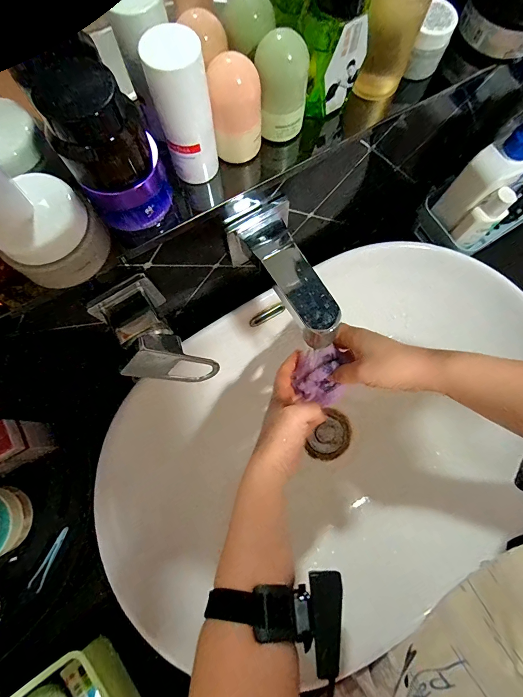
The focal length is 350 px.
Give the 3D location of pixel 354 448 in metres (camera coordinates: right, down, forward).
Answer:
(0.144, 0.155, 0.535)

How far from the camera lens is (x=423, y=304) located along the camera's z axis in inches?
20.43

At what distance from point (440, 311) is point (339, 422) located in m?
0.225

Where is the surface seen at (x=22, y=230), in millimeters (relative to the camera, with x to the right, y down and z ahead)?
(-138, -68, 199)

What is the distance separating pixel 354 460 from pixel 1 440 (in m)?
0.456

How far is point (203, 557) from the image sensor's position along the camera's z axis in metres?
0.431

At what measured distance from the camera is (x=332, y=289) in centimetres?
54.8

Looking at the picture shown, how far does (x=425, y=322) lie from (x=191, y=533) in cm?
44.4

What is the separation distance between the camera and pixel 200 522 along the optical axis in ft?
1.474

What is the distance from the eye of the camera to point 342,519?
0.498 meters

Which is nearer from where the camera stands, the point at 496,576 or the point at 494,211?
the point at 496,576

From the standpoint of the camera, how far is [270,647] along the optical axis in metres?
0.258

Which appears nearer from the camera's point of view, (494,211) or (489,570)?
(489,570)

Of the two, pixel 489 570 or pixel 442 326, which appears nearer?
pixel 489 570

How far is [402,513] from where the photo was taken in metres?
0.459

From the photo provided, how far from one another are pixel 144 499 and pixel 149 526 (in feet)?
0.103

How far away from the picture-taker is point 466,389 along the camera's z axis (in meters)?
0.319

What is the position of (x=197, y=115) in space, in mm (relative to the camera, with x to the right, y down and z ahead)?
(-40, -147, 219)

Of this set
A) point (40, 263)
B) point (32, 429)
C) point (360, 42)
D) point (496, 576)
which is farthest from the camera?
point (32, 429)

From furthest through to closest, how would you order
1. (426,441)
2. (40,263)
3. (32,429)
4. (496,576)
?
(426,441) > (32,429) > (496,576) > (40,263)

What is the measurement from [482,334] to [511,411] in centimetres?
22.8

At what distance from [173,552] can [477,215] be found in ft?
1.821

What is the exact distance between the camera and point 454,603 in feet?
1.003
